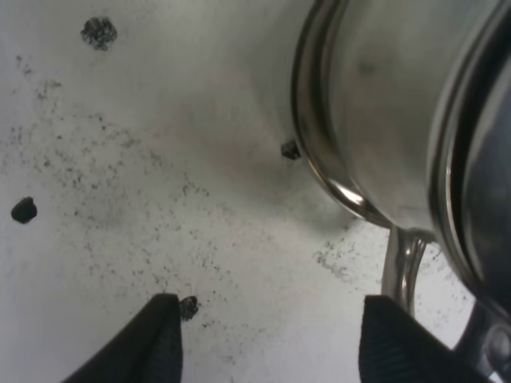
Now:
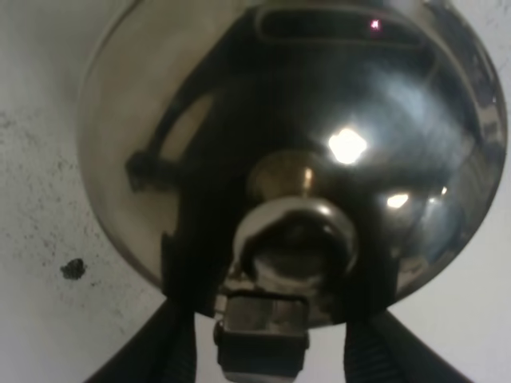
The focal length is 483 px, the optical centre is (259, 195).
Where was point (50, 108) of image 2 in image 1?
[183, 123]
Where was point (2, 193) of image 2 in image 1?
[114, 223]
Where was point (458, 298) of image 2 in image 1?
out of view
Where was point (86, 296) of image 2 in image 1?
[195, 340]
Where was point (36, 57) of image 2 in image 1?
[174, 66]
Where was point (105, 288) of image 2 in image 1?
[219, 330]
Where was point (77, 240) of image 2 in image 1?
[193, 275]
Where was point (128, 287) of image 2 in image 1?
[245, 328]
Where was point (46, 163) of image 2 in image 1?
[170, 186]
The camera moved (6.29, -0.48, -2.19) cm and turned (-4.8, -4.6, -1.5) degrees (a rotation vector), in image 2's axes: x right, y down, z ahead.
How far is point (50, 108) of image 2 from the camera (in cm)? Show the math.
In image 1: (183, 123)
Lens distortion: small
Without the rotation = (183, 123) rotated by (4.8, 4.6, 1.5) degrees = (224, 80)
Disparity in x = 224 - 50 = 174 px
Pixels from centre = 224 - 259 = -35 px
Depth = (focal length * move right - pixels from centre * move ahead) / disparity = (483 * 6.29 - (-35) * (-2.19)) / 174 = (3038.07 - 76.65) / 174 = 2961.42 / 174 = 17.0 cm
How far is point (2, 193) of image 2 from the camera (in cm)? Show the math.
In image 1: (114, 223)
Lens distortion: small
Without the rotation = (114, 223) rotated by (4.8, 4.6, 1.5) degrees = (155, 179)
Disparity in x = 155 - 2 = 153 px
Pixels from centre = 155 - 259 = -104 px
Depth = (focal length * move right - pixels from centre * move ahead) / disparity = (483 * 6.29 - (-104) * (-2.19)) / 153 = (3038.07 - 227.76) / 153 = 2810.31 / 153 = 18.4 cm
